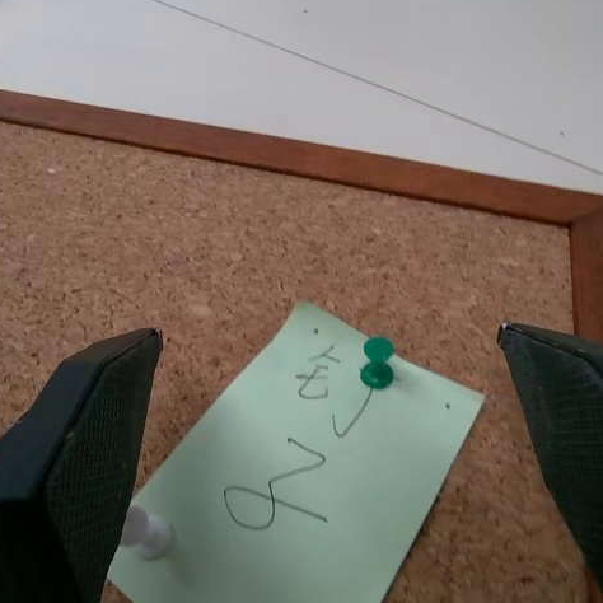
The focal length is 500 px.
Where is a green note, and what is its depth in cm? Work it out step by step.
Position in the image: (314, 490)
Edges: (188, 434), (408, 551)
Span in pixels = √((408 - 188)² + (551 - 434)²) = 249 px
True span ≈ 5.1 cm
Distance = focal length · true span / span in pixels = 500 · 5.1 / 249 = 10.2 cm
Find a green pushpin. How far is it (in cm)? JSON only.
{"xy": [377, 364], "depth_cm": 12.0}
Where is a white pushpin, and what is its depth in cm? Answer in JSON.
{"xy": [143, 536], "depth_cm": 9.3}
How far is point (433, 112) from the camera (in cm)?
22.3
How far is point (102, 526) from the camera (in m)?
0.070
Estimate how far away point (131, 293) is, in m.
0.139
